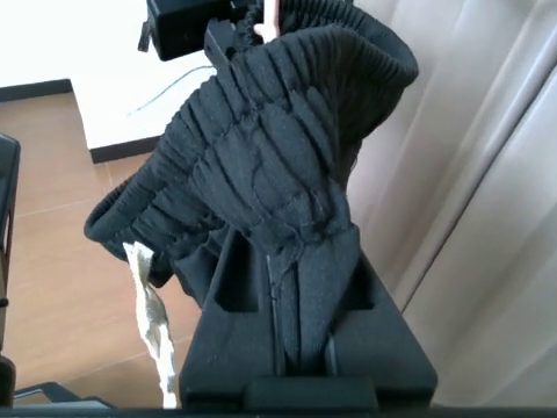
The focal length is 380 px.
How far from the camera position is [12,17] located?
1.819 meters

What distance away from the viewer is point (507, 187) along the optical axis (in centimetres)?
81.5

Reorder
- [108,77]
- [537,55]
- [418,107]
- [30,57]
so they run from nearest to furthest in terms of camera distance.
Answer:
[537,55], [418,107], [108,77], [30,57]

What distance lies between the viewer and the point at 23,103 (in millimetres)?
2053

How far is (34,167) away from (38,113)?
1.655 ft

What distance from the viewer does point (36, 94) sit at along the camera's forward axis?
82.00 inches

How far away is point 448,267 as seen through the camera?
3.327ft

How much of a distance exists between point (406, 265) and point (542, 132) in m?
0.526

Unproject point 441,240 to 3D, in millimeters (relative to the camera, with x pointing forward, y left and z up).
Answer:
(988, -420, -83)

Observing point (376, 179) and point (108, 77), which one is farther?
point (108, 77)

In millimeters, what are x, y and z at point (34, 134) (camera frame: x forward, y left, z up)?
(1873, 1291, 396)

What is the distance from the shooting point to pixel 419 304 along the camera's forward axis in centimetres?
114.5

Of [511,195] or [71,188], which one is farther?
[71,188]

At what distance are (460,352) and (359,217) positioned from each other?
0.495m

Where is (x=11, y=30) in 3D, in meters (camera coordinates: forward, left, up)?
(1.847, 1.406, 0.938)

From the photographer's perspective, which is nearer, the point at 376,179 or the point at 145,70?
the point at 376,179

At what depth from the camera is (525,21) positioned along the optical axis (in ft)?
2.309

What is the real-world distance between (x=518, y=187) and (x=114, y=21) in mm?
1485

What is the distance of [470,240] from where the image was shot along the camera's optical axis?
0.933 m

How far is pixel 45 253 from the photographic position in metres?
1.371

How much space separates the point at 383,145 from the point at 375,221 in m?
0.241

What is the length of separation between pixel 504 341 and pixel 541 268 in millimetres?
256

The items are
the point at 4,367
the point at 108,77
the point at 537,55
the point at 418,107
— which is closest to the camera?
the point at 4,367
